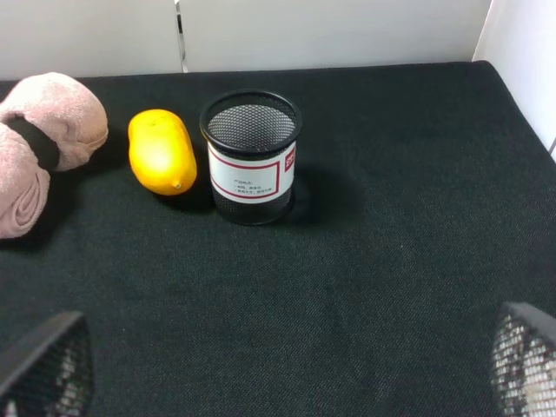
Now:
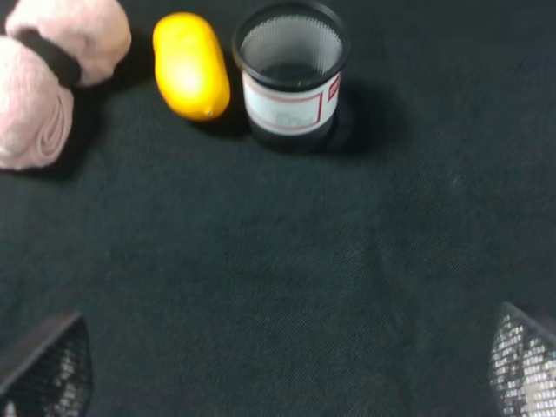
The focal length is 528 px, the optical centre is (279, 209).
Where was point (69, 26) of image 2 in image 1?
[53, 113]
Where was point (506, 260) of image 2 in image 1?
[456, 313]
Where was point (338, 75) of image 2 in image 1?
[293, 146]
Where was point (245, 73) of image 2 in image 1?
[210, 145]
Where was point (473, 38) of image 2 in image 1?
[410, 133]
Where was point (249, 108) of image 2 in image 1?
[214, 182]
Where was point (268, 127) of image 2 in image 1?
[231, 196]
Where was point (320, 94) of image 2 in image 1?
[277, 163]
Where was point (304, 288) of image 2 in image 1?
[265, 343]
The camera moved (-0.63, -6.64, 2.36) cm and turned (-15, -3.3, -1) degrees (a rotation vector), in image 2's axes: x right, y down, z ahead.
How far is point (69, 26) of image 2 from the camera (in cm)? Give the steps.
In image 1: (53, 113)
Lens distortion: small
Without the rotation = (53, 113) rotated by (15, 3.3, 1) degrees = (73, -40)
Shift in y = -40 - 26 = -66 px
Pixels from centre = -40 - 209 = -249 px
Depth = (focal length × move down - pixels from centre × move ahead) / shift = (528 × (-6.64) - (-249) × 2.36) / (-66) = (-3505.92 - (-587.64)) / (-66) = -2918.28 / (-66) = 44.2 cm
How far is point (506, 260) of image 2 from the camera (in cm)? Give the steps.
In image 1: (456, 313)
Lens distortion: small
Without the rotation = (456, 313) rotated by (15, 3.3, 1) degrees = (487, 177)
Shift in y = 177 - 260 = -83 px
Pixels from centre = 177 - 209 = -32 px
Depth = (focal length × move down - pixels from centre × move ahead) / shift = (528 × (-6.64) - (-32) × 2.36) / (-83) = (-3505.92 - (-75.52)) / (-83) = -3430.4 / (-83) = 41.3 cm
